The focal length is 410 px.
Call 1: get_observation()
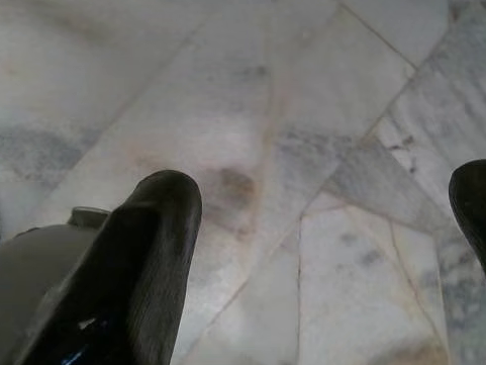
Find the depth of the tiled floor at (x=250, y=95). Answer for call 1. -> 62.3 centimetres
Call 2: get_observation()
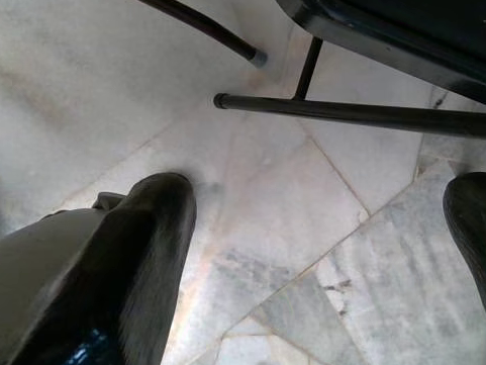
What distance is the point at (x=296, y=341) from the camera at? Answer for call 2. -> 66.0 centimetres
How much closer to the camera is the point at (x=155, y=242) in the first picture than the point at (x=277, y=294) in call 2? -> 58.3 centimetres
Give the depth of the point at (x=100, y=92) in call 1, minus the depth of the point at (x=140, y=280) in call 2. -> 54.7 centimetres
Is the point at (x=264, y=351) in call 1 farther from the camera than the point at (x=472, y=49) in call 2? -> yes
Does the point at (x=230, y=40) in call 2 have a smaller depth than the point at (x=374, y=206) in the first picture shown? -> yes
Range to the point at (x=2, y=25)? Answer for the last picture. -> 59.4 centimetres
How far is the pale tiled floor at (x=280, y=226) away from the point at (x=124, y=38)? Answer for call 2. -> 36.8 centimetres
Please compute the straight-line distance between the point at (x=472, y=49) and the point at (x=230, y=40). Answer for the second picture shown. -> 39.5 centimetres
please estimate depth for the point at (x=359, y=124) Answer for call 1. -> 63.1 centimetres
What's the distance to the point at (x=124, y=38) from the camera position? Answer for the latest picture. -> 60.2 centimetres
